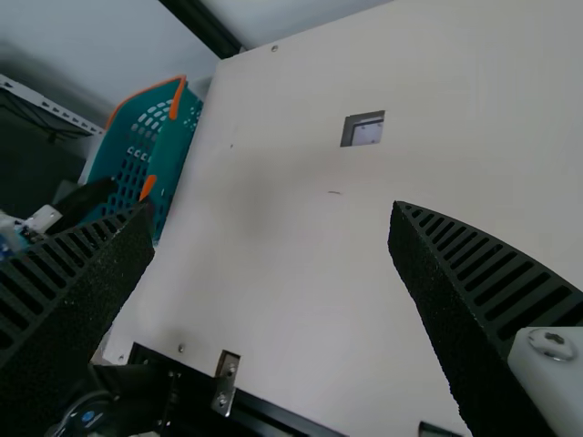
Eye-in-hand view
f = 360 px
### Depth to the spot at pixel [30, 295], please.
Around 7.3 centimeters

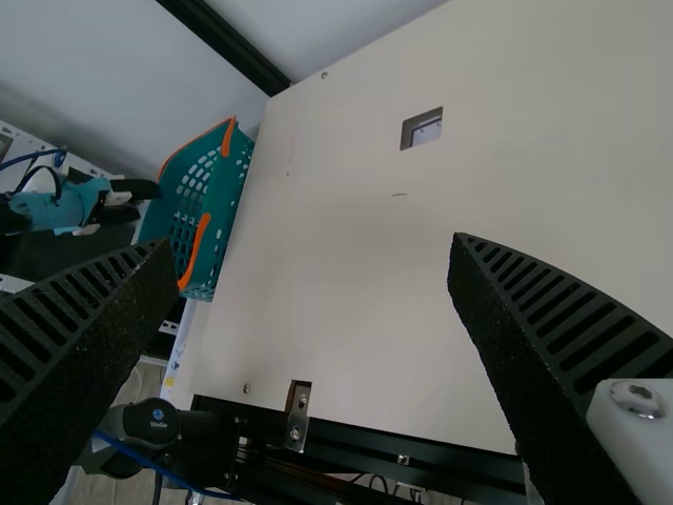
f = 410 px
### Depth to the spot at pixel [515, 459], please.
Around 34.8 centimeters

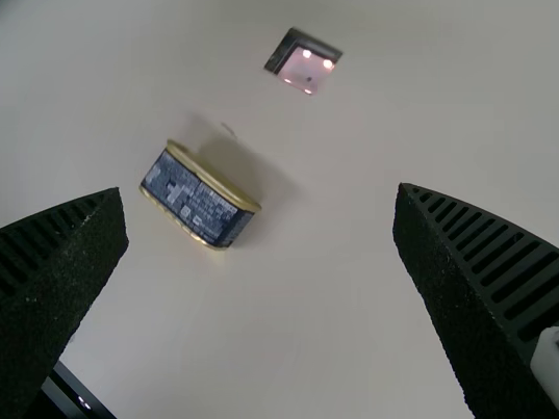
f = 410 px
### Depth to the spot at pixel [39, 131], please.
Around 46.4 centimeters

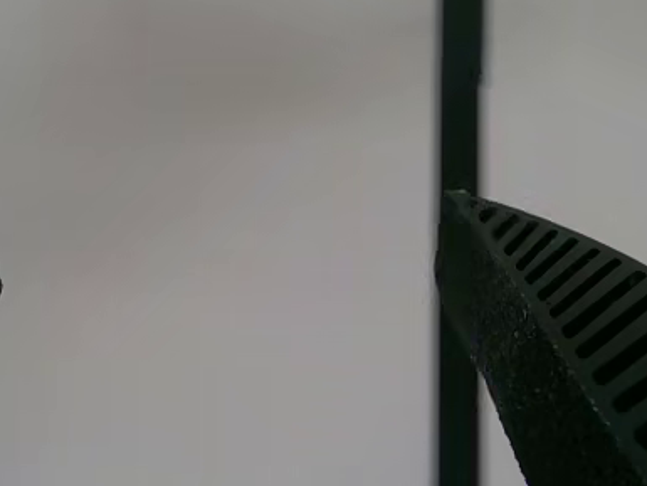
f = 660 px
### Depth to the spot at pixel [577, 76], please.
Around 27.4 centimeters

